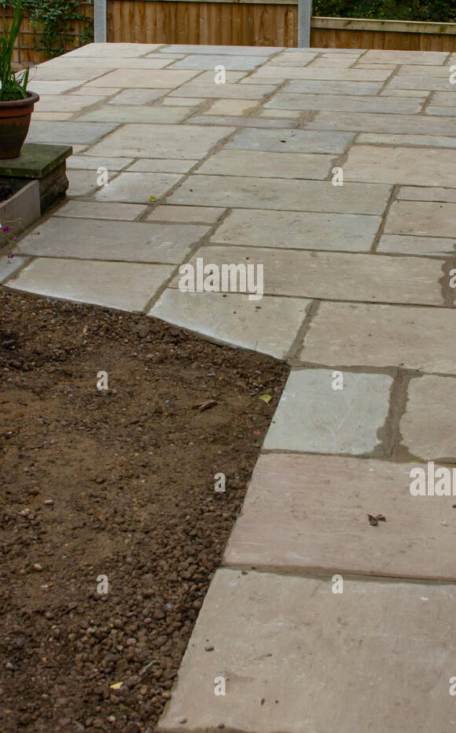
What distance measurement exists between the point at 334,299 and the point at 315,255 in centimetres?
58

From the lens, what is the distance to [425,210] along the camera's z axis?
18.7 ft

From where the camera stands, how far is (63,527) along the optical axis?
9.54 ft

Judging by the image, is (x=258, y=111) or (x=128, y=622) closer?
(x=128, y=622)

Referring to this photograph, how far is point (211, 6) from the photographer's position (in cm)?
1333

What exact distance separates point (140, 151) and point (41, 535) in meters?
4.44

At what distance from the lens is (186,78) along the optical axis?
9507 mm

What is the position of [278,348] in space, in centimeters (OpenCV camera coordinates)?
(19, -7, 403)

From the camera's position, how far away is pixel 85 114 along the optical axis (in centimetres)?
802

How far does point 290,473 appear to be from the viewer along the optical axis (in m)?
3.18

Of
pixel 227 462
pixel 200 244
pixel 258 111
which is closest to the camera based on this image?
pixel 227 462

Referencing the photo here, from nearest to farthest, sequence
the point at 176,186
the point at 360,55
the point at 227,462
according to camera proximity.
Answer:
the point at 227,462 < the point at 176,186 < the point at 360,55

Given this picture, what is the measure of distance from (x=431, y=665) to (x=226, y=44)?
1217 centimetres

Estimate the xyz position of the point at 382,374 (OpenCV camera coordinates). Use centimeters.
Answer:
(54, 3, 380)

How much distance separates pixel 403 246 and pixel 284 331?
1.21m

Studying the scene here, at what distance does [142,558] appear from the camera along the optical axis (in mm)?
2772

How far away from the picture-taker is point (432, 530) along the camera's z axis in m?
2.89

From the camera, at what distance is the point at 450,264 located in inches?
192

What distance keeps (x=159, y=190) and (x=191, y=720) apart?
4211 millimetres

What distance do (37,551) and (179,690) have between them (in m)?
0.65

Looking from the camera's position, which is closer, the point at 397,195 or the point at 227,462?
the point at 227,462

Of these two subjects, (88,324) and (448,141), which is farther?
(448,141)

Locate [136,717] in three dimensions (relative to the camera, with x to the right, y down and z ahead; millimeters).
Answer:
(-188, 720, 2267)
